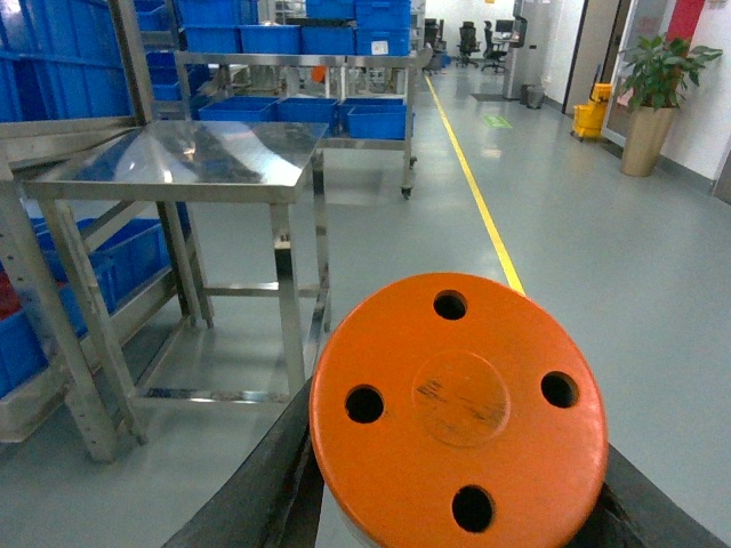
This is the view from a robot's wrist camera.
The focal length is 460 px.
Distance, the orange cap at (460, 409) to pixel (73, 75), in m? 1.445 m
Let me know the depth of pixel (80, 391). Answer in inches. 43.2 in
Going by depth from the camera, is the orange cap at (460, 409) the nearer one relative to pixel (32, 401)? Yes
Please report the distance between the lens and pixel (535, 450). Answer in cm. 6.6 cm
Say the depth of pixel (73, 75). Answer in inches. 45.5 in
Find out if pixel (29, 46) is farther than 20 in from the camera Yes
